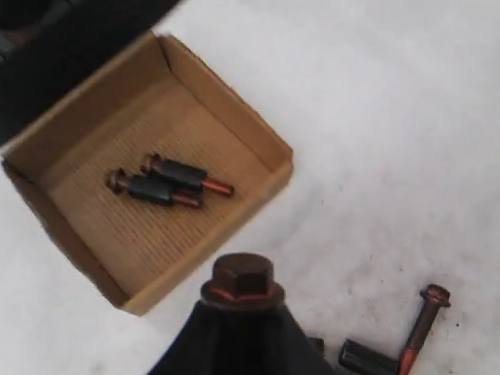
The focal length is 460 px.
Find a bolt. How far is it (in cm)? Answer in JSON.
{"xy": [242, 282], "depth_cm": 10.1}
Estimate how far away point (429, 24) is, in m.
0.391
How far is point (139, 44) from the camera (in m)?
0.360
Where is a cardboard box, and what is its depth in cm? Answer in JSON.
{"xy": [120, 244], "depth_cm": 35.0}
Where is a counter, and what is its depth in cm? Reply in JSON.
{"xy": [417, 112], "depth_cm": 36.7}
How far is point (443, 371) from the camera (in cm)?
30.5
